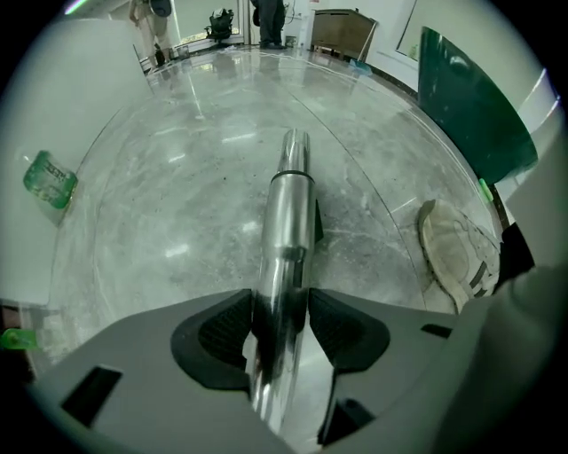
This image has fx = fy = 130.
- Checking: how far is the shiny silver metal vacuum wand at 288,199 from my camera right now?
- 3.7 in
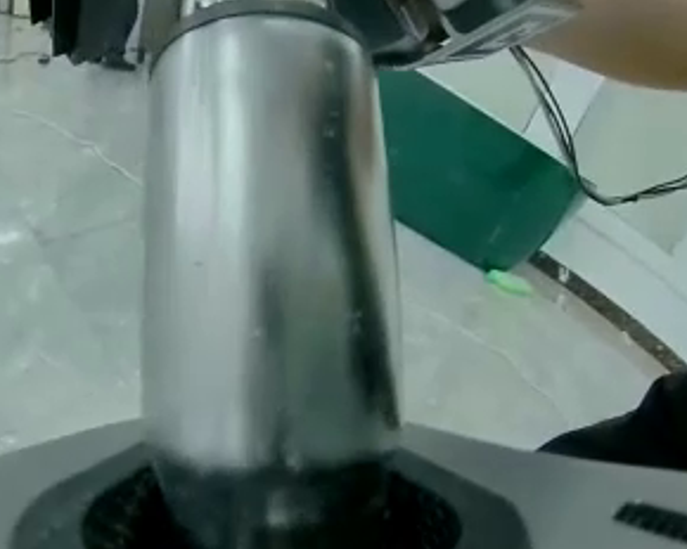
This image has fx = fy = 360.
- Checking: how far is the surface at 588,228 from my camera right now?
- 64.4 in
